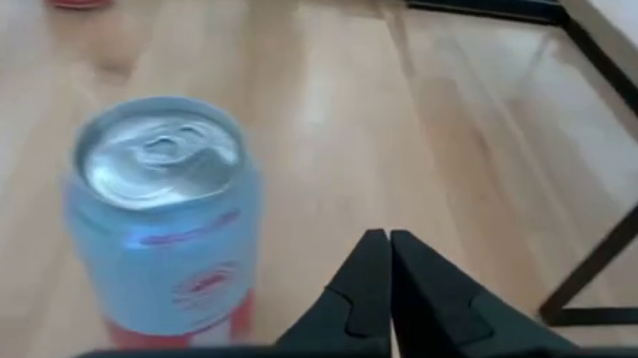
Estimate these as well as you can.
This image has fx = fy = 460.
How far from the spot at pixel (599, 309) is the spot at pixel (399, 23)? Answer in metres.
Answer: 0.347
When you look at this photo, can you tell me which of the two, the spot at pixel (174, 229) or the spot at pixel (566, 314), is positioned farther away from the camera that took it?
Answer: spot at pixel (566, 314)
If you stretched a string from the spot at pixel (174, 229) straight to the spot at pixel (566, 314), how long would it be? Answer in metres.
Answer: 0.237
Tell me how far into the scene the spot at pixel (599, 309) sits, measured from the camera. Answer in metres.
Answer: 0.273
